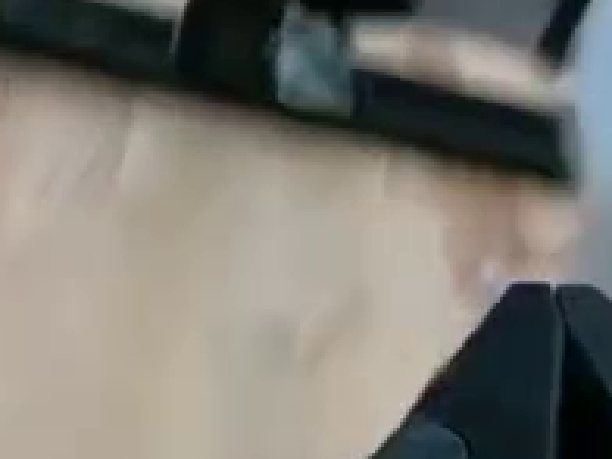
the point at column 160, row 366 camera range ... 44.0 centimeters.
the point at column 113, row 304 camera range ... 46.3 centimeters.
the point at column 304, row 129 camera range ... 61.3 centimeters.
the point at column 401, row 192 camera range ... 59.1 centimeters.
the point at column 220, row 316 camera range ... 47.3 centimeters.
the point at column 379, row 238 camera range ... 55.0 centimeters.
